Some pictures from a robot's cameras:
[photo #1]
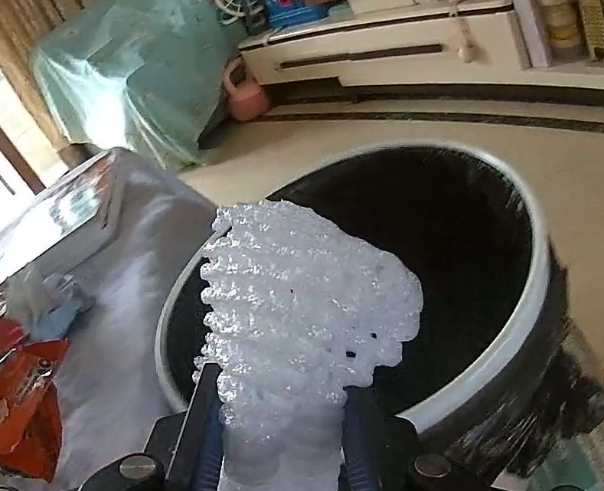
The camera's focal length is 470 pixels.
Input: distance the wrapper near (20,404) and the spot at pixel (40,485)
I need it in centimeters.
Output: Approx. 9.1 centimetres.
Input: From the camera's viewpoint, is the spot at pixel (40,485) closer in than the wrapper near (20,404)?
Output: No.
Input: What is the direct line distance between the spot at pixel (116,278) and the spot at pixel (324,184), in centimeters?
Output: Approx. 17.7 centimetres.
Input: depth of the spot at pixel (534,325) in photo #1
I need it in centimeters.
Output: Approx. 14.7 centimetres.
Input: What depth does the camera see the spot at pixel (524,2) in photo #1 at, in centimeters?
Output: Approx. 90.3 centimetres.
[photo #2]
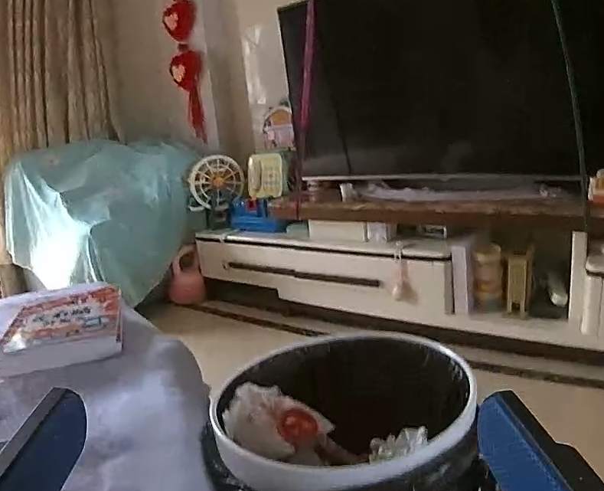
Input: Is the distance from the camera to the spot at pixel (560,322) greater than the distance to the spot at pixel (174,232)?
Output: No.
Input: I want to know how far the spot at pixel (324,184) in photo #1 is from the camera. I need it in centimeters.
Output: Approx. 27.6 centimetres.
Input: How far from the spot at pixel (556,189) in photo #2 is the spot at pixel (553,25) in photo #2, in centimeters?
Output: Approx. 47.0 centimetres.
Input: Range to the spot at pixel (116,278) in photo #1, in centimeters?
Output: Approx. 33.9 centimetres.
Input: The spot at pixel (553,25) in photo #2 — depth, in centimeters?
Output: Approx. 105.6 centimetres.
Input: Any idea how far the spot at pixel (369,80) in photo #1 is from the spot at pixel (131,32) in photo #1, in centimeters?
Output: Approx. 97.8 centimetres.
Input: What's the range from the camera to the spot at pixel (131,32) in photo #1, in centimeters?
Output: Approx. 165.0 centimetres.
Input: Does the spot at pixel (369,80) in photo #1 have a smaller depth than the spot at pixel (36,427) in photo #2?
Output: No.
